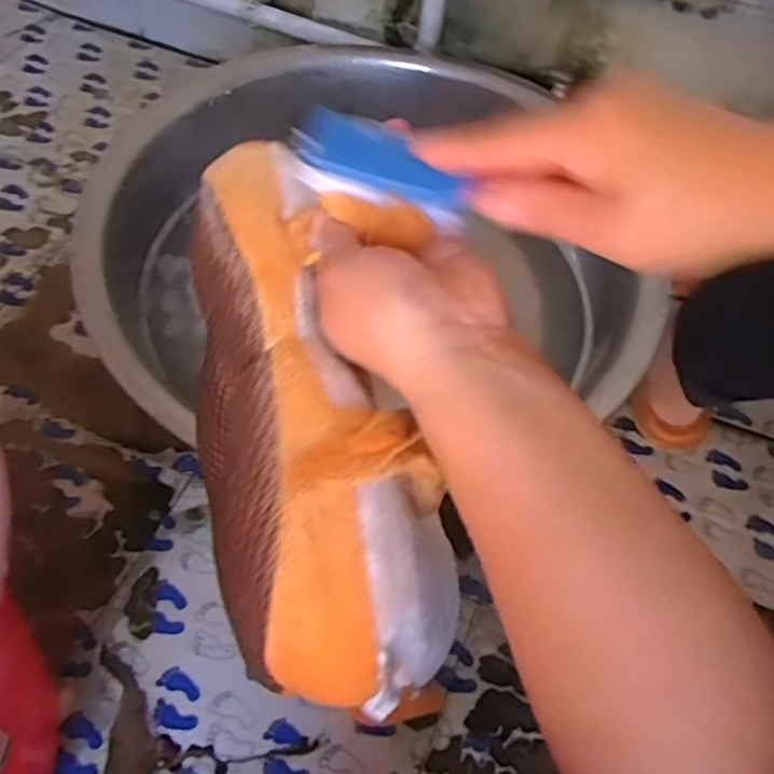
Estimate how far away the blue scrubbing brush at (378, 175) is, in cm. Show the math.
Opposite edges: (289, 141), (466, 192)
True size across the view ~ 8.1 cm
Size in pixels = sqrt((466 - 289)**2 + (192 - 141)**2) = 184 px
Focal length ~ 700 px
Distance = focal length * true size / size in pixels = 700 * 8.1 / 184 = 30.8 cm
